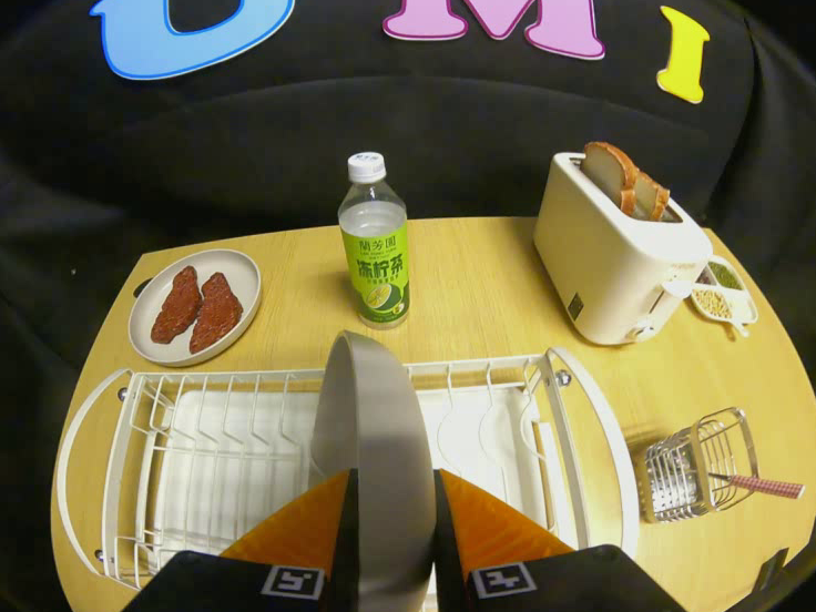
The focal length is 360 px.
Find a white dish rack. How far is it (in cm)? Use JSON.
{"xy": [179, 461], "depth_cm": 29.5}
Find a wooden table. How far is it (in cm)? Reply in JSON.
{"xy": [479, 283], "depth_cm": 44.4}
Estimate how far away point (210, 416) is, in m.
0.325
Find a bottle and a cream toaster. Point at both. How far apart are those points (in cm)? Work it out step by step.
Bottle: pixel (376, 240), depth ≈ 29.3 cm
Cream toaster: pixel (616, 262), depth ≈ 28.7 cm
Gap in the image plane ≈ 22.0 cm
Depth gap = 29.3 - 28.7 = 0.6 cm
Distance = √(gap in the image plane² + depth gap²) = √(22.0² + 0.6²) = 22.0 cm
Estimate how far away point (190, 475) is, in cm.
28.6
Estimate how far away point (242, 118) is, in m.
0.394
